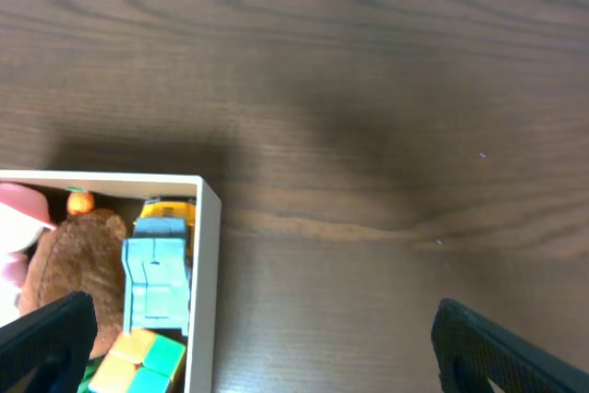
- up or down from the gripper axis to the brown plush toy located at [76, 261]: down
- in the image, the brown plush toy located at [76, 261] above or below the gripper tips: above
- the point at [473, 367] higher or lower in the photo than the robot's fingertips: lower
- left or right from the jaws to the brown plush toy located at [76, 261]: left
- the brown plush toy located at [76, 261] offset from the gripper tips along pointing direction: 12.9 centimeters
